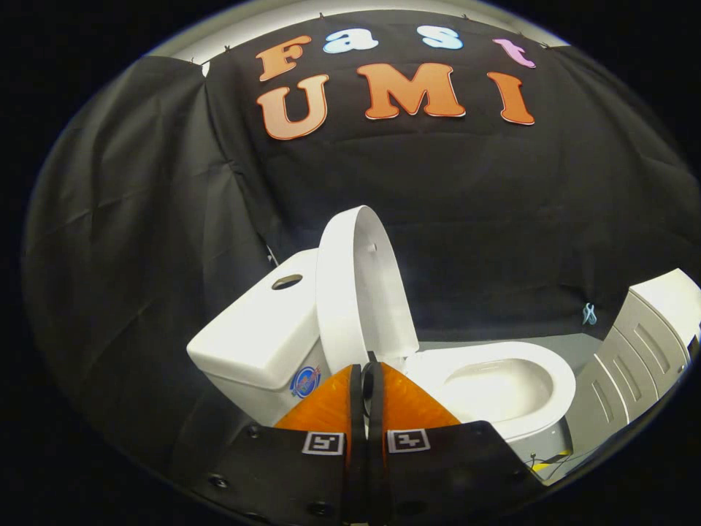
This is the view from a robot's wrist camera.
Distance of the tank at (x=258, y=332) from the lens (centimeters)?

22.8 cm

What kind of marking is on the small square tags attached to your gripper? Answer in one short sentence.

They have black-and-white blocky patterns, like fiducial markers.

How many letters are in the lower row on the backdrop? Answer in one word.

Three

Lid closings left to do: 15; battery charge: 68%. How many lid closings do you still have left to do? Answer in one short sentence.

I have 15 lid closings left to do.

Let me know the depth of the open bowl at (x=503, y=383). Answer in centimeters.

44.6 cm

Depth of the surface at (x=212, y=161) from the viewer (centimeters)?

87.7 cm

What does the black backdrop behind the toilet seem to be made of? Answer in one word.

Fabric

